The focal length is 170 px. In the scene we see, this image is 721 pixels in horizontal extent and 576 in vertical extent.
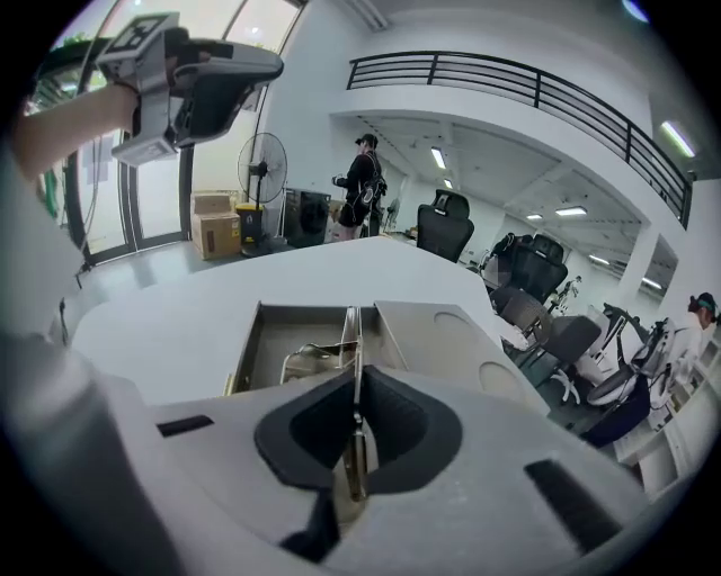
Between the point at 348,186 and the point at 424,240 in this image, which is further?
the point at 348,186

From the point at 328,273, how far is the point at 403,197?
7.114 meters

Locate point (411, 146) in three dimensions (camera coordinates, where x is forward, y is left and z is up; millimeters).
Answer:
(2885, -1027, 2847)

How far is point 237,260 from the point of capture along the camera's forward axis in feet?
5.702

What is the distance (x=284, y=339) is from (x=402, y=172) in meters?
6.848

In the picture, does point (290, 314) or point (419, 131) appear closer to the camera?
point (290, 314)

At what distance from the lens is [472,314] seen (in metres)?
0.389

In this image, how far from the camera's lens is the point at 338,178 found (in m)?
1.716

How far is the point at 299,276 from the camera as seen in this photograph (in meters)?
0.353

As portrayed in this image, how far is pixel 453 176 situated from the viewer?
14.344 ft

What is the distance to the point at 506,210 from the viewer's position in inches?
187.14

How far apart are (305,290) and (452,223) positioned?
3.869 ft

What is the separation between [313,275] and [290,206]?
229.9cm

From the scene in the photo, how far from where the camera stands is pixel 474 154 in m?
2.567

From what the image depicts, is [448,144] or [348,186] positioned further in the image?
[448,144]

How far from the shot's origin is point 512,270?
49.39 inches

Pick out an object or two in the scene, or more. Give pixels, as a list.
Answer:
- railed mezzanine [530, 79]
- standing fan [260, 158]

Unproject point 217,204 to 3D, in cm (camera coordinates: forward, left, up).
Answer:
(162.5, 181.5, 99.4)
